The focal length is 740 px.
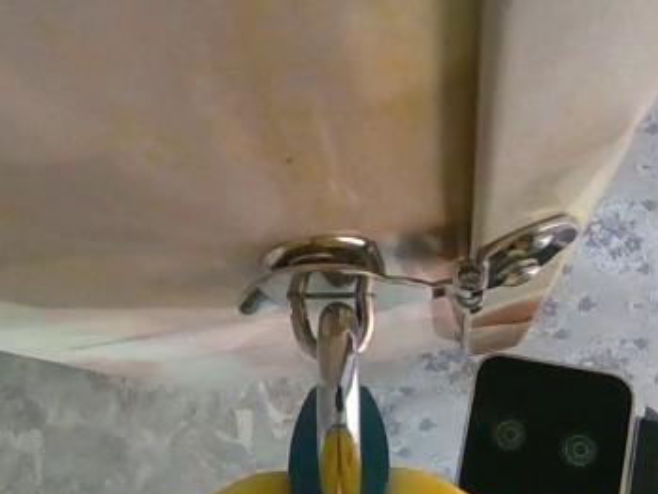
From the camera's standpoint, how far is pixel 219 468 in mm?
349

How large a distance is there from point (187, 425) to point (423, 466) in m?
0.399

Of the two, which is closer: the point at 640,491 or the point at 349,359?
the point at 349,359

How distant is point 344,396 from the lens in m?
0.074

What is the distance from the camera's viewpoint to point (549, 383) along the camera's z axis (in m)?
0.195

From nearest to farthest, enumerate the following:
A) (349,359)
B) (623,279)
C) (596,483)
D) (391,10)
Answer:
1. (391,10)
2. (349,359)
3. (596,483)
4. (623,279)

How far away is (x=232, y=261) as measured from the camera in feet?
0.291

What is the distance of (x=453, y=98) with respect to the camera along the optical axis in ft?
0.199

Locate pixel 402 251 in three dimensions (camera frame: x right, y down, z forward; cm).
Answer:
(0.9, 0.1, 8.9)

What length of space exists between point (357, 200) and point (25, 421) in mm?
154

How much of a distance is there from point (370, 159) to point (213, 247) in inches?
0.98

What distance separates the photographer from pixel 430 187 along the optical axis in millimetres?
74

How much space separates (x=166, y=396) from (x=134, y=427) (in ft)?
0.092

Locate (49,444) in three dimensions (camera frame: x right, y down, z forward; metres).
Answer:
(-0.078, 0.055, 0.206)

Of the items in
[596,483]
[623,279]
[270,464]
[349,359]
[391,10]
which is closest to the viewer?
[391,10]

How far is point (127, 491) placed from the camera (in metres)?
0.255

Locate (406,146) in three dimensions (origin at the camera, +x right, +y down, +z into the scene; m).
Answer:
(0.007, -0.009, 0.066)

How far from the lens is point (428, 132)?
0.065 metres

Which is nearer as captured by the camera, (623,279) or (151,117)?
(151,117)

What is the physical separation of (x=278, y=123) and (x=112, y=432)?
0.677ft

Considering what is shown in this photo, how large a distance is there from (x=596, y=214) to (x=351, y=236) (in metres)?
0.588

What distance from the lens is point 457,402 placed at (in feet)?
2.136
